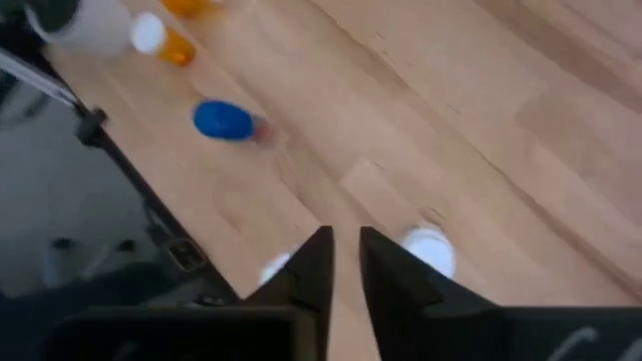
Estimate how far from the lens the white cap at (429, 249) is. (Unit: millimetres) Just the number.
272

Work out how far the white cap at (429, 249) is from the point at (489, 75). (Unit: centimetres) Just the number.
20.8

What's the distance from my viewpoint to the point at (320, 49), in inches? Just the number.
15.6

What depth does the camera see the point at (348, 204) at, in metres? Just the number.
0.386

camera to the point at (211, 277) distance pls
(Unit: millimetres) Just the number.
432

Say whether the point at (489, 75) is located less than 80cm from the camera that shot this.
yes

